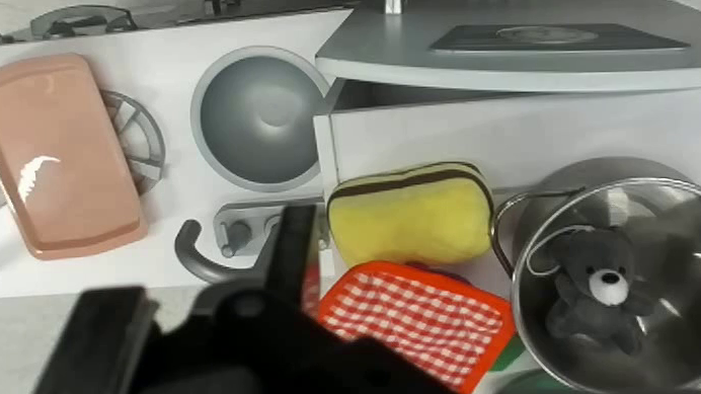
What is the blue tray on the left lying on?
The tray on the left is pink, not blue, and it lies over a round grey toy burner.
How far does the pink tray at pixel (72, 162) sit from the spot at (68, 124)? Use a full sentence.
In the real scene, the spot at (68, 124) and the pink tray at pixel (72, 162) are separated by 44 millimetres, point to point.
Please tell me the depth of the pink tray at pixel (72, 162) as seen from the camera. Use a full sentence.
The pink tray at pixel (72, 162) sits 845 millimetres from the camera.
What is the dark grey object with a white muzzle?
A teddy bear
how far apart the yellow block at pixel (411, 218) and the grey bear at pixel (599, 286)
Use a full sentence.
The distance from the yellow block at pixel (411, 218) to the grey bear at pixel (599, 286) is 103 millimetres.
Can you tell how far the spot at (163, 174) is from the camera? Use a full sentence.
The depth of the spot at (163, 174) is 868 millimetres.
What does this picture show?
A toy kitchen seen from above, with a small sink, a pink tray, a yellow pouch, a red-checked item and a metal pot holding a grey teddy bear.
